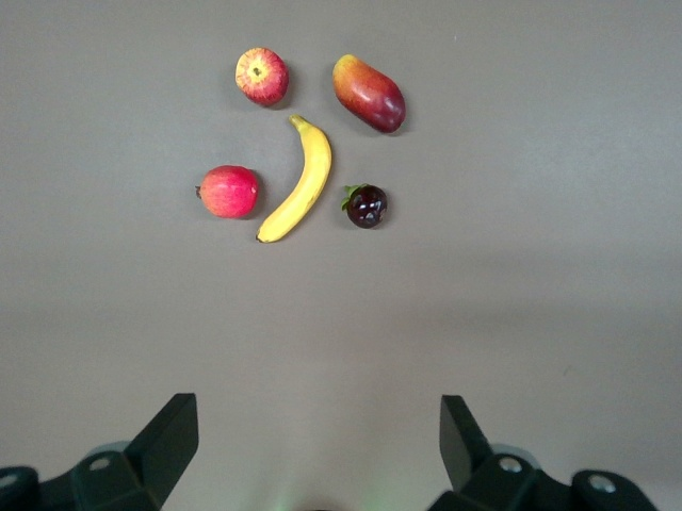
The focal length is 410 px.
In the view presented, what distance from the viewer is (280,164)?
620mm

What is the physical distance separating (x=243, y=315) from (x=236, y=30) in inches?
16.79

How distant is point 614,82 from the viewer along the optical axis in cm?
57.8

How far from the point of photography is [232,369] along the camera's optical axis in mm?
672

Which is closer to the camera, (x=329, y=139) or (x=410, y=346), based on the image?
(x=329, y=139)

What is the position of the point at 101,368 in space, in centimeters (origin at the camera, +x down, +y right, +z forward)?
(18.2, -40.5, 68.3)

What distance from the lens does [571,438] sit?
2.164 feet

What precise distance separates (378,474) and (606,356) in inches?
16.19

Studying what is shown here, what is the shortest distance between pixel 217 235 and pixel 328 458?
1.343 ft

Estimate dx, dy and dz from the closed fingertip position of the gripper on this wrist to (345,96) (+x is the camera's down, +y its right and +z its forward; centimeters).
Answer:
(-28.4, 1.2, 39.2)

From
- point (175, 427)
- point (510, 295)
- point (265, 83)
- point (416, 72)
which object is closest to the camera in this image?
point (175, 427)

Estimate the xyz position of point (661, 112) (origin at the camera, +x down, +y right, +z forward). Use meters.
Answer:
(-0.210, 0.449, 0.580)

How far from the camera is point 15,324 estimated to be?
0.68 m

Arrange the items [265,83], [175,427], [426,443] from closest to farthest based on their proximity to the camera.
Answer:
[175,427] < [265,83] < [426,443]

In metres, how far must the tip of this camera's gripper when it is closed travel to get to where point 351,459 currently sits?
0.59

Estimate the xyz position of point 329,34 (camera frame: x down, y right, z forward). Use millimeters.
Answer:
(-324, -21, 588)

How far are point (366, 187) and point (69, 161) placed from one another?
46.1 cm

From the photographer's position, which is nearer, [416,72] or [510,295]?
[416,72]

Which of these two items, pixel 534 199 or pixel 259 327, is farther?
pixel 259 327

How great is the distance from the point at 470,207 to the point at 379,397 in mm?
333

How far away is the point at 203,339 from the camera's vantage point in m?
0.67

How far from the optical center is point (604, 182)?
1.960 ft

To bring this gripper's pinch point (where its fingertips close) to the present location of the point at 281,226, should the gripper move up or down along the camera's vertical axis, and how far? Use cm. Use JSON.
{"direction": "up", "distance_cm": 11.1}

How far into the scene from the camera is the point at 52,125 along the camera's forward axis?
62.5 cm

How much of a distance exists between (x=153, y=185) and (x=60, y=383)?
378 millimetres

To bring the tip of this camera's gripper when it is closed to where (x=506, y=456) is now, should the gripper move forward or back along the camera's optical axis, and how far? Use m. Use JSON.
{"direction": "back", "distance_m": 0.055}

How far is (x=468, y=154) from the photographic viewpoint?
60.3 centimetres
